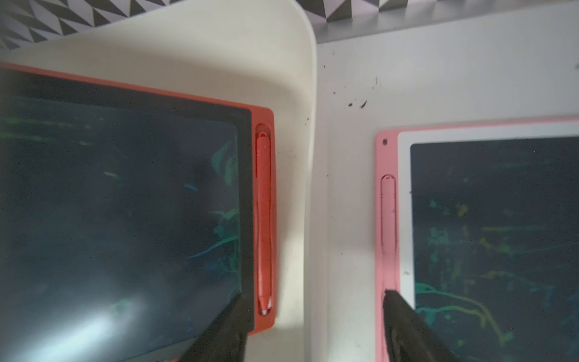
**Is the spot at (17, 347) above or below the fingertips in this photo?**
below

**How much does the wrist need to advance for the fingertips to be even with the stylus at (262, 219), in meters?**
roughly 0.063m

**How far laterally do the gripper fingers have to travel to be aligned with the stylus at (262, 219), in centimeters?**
left by 2.8cm

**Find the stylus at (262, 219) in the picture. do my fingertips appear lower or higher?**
lower

